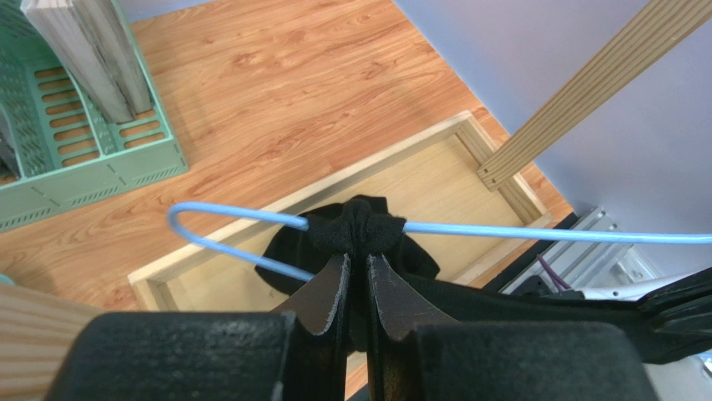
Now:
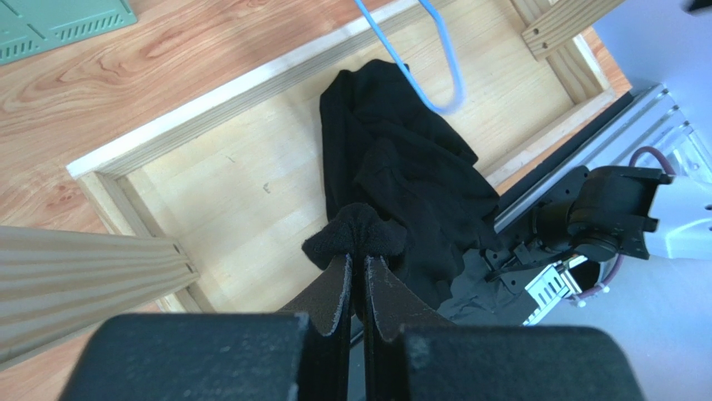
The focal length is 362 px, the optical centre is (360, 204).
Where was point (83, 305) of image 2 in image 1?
hidden
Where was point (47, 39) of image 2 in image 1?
[127, 185]
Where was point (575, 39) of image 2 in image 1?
[515, 176]
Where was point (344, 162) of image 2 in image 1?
hidden
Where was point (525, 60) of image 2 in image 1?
[480, 191]
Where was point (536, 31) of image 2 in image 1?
[486, 170]
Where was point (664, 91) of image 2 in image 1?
[602, 212]
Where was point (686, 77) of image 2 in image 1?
[615, 202]
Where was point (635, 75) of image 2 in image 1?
[577, 199]
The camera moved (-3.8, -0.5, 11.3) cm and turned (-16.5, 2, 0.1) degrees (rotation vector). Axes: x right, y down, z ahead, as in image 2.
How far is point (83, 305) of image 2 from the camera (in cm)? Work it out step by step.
Same point in image 1: hidden, so can't triangulate
Estimated depth ≈ 14.5 cm
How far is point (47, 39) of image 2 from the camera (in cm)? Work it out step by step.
Same point in image 1: (127, 185)
Lens distortion: small
Without the rotation = (127, 185) rotated by (16.5, -2, -0.1) degrees = (94, 74)
Shift in x = 94 - 47 = 47 px
Pixels from centre = 94 - 360 = -266 px
Depth = (focal length × move right - pixels from centre × move ahead) / shift = (362 × (-3.8) - (-266) × 11.3) / 47 = (-1375.6 - (-3005.8)) / 47 = 1630.2 / 47 = 34.7 cm
